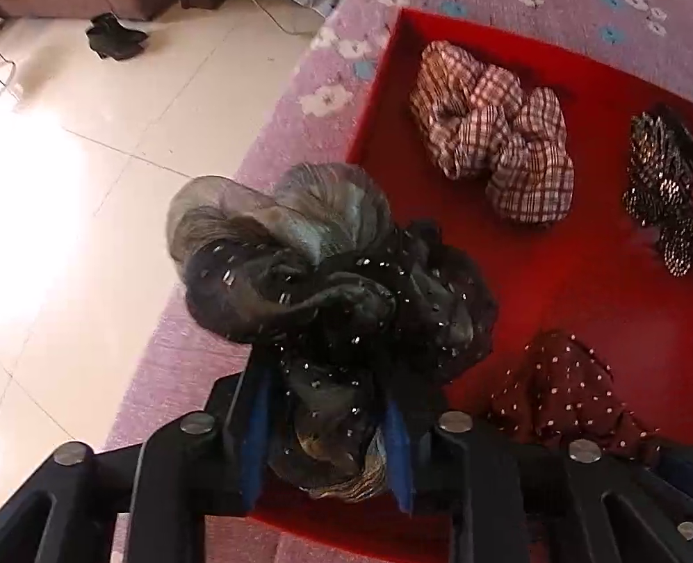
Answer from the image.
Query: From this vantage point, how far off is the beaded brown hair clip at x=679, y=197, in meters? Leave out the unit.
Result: 0.152
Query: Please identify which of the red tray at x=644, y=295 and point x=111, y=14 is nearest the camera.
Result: red tray at x=644, y=295
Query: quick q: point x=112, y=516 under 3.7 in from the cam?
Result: yep
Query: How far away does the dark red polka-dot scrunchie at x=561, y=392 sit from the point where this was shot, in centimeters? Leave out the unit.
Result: 13.7
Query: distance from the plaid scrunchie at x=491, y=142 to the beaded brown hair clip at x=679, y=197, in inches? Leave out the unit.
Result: 3.9
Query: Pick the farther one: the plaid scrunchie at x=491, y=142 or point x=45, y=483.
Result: plaid scrunchie at x=491, y=142
